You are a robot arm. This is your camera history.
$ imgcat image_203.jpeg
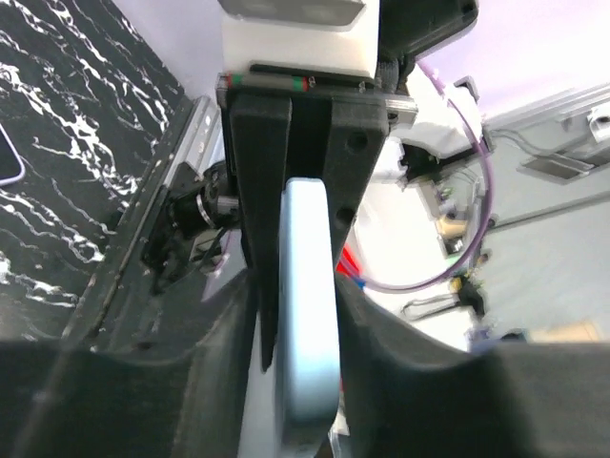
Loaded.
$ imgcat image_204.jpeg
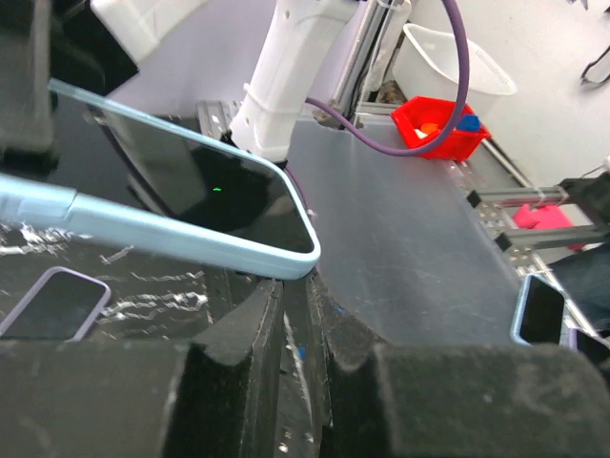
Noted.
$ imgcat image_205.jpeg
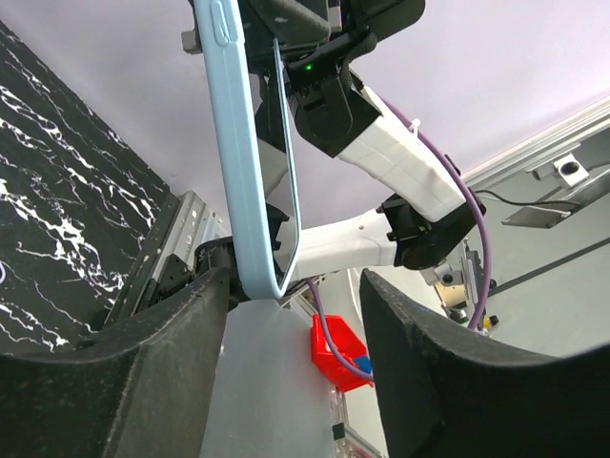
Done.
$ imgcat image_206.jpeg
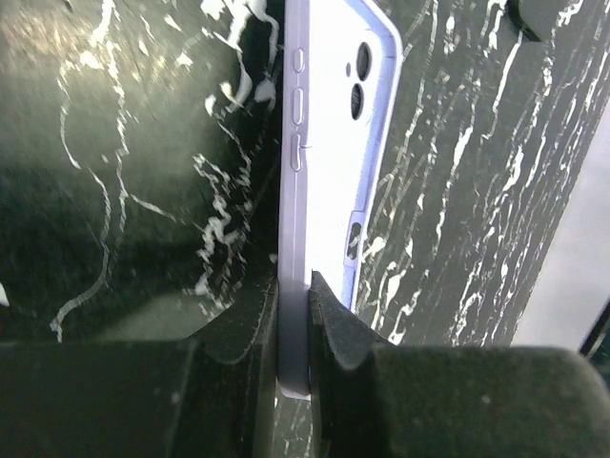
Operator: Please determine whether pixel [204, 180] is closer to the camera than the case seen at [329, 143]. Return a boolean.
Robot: true
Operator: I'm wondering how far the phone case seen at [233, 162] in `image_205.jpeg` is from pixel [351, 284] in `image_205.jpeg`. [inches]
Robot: 45.7
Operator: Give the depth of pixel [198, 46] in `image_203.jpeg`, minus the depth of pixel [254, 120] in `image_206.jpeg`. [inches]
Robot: 19.3
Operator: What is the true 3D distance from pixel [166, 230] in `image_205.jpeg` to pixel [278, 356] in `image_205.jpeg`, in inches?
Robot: 12.8
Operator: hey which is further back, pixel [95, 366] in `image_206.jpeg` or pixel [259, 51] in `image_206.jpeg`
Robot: pixel [259, 51] in `image_206.jpeg`
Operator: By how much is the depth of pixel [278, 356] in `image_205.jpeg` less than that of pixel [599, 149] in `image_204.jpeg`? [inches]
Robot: 42.3
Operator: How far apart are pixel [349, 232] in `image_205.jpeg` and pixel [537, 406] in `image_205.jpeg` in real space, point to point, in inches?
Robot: 17.2
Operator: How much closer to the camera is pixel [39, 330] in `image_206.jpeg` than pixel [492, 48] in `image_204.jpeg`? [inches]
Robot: 84.8
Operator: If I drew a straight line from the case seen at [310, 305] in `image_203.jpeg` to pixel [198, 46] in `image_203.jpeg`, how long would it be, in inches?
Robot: 26.1
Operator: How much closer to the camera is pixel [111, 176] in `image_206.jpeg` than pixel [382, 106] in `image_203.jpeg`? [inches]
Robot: 0.9
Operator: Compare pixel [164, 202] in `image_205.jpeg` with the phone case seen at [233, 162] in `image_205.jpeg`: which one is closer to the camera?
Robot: phone case seen at [233, 162] in `image_205.jpeg`
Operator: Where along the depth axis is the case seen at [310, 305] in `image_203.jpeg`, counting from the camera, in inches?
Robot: 3.6
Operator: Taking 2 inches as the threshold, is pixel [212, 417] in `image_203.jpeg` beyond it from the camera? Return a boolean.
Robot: true
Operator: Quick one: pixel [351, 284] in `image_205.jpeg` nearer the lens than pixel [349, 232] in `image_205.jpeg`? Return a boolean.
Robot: false
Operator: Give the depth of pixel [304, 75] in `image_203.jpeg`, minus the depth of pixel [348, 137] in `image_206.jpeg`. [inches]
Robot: -1.2
